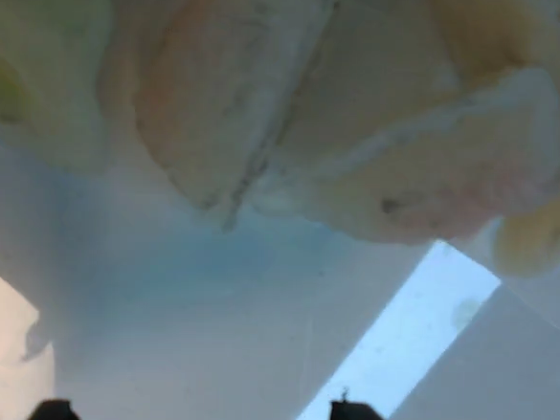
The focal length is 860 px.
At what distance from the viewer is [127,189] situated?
136 mm

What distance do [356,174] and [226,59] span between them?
2.5 cm

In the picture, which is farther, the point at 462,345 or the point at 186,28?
the point at 462,345

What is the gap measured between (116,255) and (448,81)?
0.058m

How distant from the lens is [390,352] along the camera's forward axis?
161mm

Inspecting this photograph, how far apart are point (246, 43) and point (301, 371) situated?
6.5cm

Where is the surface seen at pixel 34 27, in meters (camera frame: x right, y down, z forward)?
(-0.031, -0.023, 0.109)

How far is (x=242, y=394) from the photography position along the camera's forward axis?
0.155 meters

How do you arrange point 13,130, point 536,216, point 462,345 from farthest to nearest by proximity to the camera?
point 462,345 → point 536,216 → point 13,130

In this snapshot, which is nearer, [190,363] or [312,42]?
[312,42]

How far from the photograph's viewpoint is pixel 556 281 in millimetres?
167

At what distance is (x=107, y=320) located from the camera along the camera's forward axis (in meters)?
0.143

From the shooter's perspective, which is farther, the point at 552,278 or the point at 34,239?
the point at 552,278

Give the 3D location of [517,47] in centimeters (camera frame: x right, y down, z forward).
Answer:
(3.2, -2.2, 12.4)

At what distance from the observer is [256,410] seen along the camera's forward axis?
158 millimetres

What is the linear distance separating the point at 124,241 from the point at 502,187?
5.8 cm

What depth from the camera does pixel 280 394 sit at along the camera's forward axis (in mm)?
158

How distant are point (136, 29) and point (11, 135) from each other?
2.3 cm

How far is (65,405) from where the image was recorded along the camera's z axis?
0.113 m

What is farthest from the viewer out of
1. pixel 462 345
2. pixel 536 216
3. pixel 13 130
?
pixel 462 345

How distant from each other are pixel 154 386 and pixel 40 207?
39 millimetres

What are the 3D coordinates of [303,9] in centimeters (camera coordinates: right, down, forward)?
(0.3, -2.7, 12.1)

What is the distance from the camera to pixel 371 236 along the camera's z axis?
132 mm
